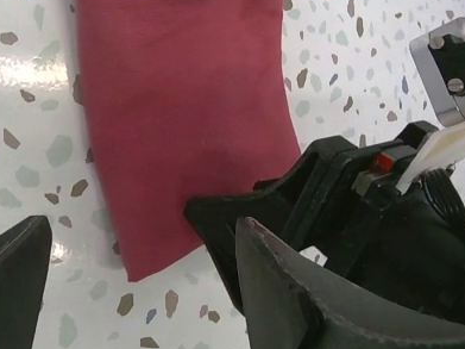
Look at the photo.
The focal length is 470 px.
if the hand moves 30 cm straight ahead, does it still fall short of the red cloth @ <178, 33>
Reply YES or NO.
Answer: NO.
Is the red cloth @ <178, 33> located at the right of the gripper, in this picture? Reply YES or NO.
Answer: YES.
